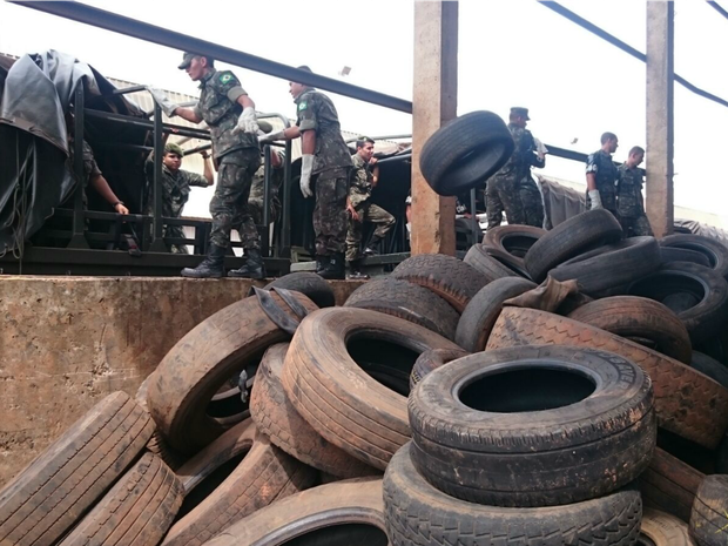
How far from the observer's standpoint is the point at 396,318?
3326mm

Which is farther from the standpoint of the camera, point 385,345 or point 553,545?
point 385,345

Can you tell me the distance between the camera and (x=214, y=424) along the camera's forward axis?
3.28 metres

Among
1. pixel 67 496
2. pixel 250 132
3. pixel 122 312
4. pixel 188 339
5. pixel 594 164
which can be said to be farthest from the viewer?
pixel 594 164

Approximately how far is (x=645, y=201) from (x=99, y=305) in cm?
815

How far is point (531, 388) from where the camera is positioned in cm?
233

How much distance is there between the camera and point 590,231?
13.6 feet

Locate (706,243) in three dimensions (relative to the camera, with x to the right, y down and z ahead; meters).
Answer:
(2.86, -0.24, 5.01)

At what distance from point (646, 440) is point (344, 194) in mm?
4300

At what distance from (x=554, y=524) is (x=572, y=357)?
2.41 feet

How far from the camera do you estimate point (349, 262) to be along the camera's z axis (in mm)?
7324

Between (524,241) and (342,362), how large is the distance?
3551 millimetres

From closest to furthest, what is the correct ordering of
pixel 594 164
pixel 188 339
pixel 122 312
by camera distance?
pixel 188 339, pixel 122 312, pixel 594 164

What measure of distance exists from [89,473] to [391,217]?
5.95 meters

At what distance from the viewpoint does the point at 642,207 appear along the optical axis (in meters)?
9.57

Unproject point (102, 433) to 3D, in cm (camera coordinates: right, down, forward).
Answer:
(-115, 71, 263)

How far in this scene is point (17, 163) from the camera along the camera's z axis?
4098 mm

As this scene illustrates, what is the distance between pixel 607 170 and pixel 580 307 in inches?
269

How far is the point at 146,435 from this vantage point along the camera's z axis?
280cm

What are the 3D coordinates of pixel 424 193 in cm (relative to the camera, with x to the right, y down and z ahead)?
(53, -71, 530)

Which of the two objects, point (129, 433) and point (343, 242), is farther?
point (343, 242)

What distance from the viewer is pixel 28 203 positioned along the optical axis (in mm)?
4121
